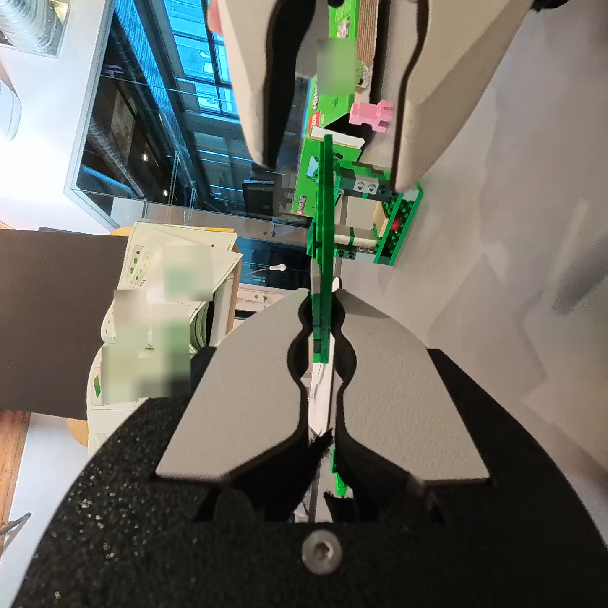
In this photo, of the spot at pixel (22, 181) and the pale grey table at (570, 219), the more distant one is the spot at pixel (22, 181).
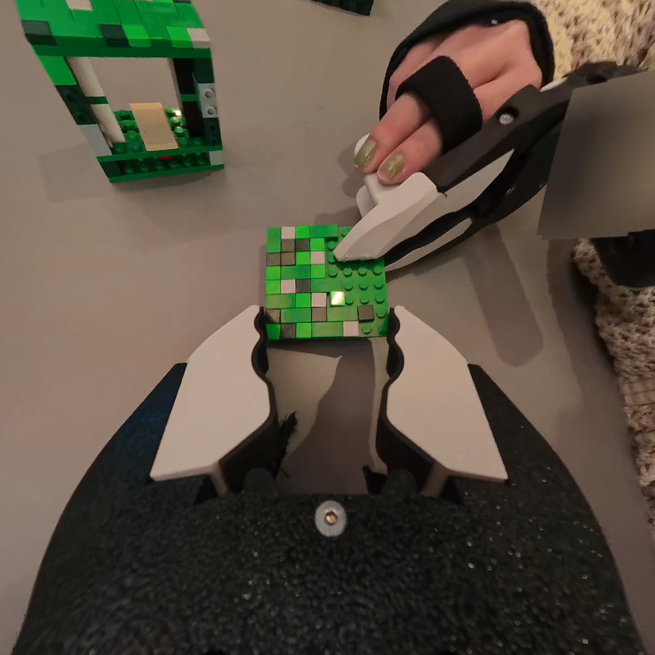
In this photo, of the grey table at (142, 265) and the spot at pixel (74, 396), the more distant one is the grey table at (142, 265).
